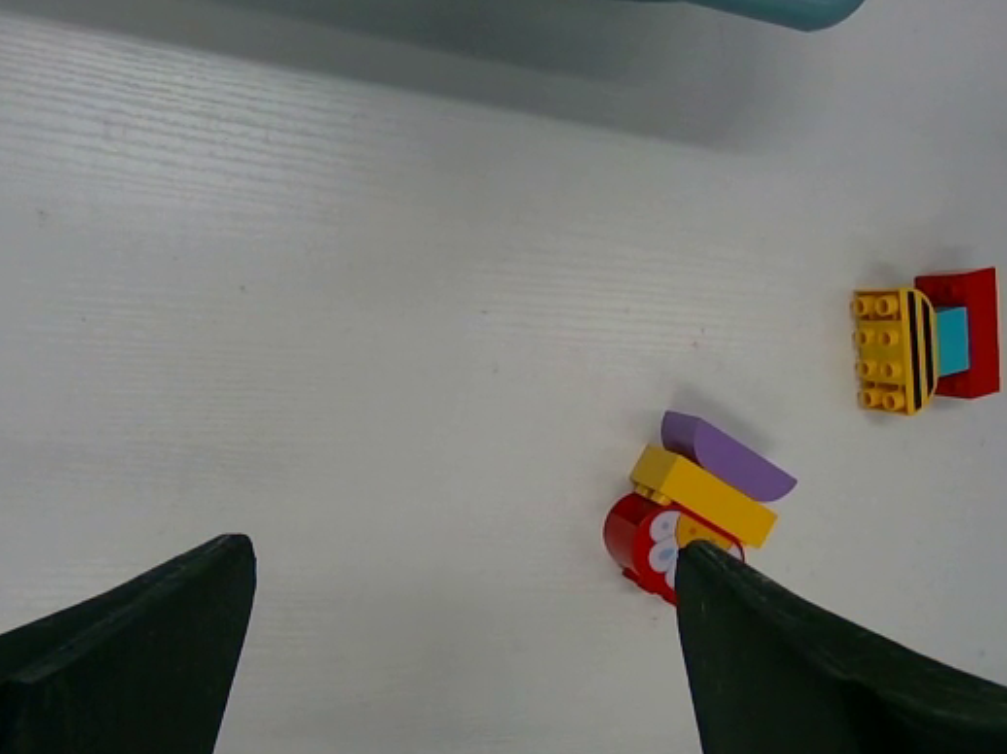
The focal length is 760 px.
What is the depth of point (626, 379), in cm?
36.0
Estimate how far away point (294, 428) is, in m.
0.323
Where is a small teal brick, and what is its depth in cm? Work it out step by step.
Position in the image: (953, 319)
Edge pixels: (952, 310), (955, 372)
Apparent span = √((955 - 952)² + (372 - 310)²) = 62 px
Real span ≈ 3.0 cm
Depth = focal length · real span / apparent span = 760 · 3.0 / 62 = 36.8 cm
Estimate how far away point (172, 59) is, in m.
0.287
